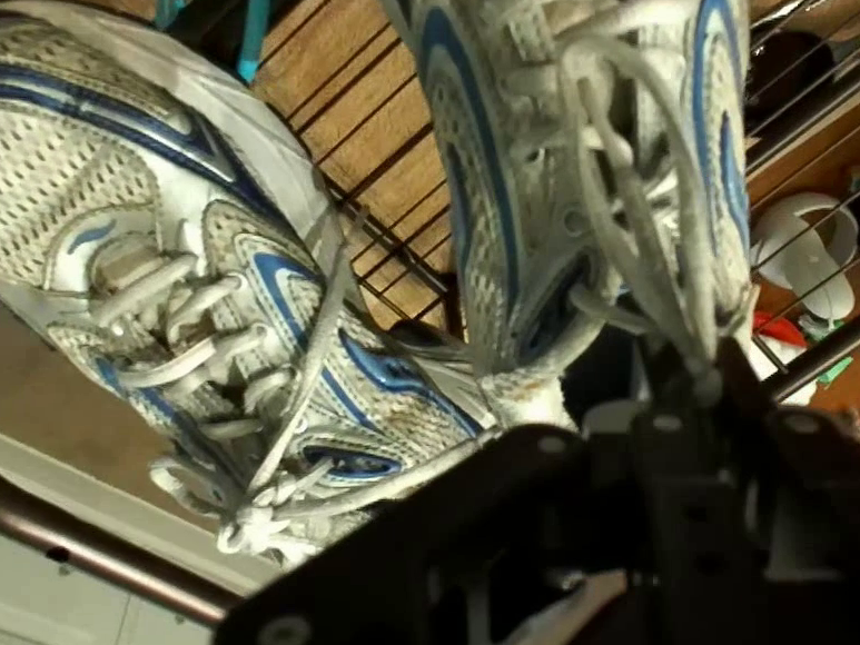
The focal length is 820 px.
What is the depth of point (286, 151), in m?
0.273
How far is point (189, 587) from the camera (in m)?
0.282
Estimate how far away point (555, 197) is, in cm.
16.2
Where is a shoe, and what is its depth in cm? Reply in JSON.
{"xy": [115, 186], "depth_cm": 23.3}
